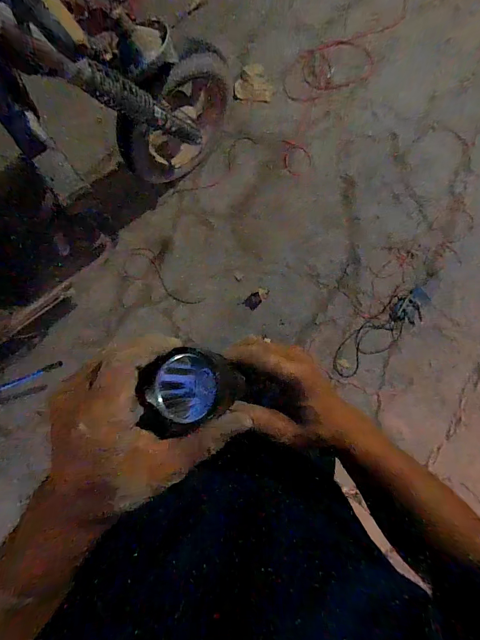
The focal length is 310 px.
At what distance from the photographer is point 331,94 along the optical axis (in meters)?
1.20

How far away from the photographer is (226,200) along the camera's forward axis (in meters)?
1.29

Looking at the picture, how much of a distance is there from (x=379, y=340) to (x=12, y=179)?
3.954ft

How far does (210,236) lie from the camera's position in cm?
132.9

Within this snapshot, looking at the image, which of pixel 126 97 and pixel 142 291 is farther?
pixel 142 291

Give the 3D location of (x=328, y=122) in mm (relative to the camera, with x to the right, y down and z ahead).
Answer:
(352, -781, 1238)

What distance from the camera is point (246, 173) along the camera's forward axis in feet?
4.12

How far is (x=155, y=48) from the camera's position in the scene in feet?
2.44

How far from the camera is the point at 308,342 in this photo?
4.073ft

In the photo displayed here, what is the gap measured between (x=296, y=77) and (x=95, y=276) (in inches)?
42.49

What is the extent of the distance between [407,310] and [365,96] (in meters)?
0.82

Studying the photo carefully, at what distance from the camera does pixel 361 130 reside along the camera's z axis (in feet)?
4.08

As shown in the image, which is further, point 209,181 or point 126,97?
point 209,181

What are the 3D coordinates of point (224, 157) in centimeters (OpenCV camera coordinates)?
(-6.1, -63.0, 121.2)

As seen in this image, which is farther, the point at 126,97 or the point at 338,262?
the point at 338,262

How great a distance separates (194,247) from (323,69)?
820mm

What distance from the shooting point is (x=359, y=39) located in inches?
43.35

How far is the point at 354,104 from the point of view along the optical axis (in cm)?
119.3

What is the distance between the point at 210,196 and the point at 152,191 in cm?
23.3

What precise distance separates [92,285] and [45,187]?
1.757ft

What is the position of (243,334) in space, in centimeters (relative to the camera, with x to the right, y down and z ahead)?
(1.6, 6.2, 129.4)
